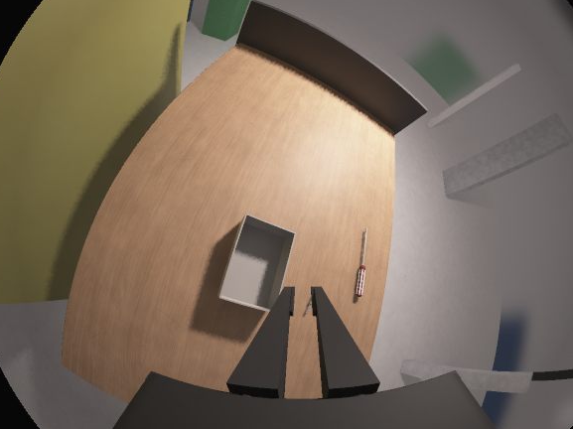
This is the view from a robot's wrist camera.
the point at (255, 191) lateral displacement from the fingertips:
Left: 84mm
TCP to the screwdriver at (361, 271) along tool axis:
249mm
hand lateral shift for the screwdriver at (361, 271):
Right: 119mm
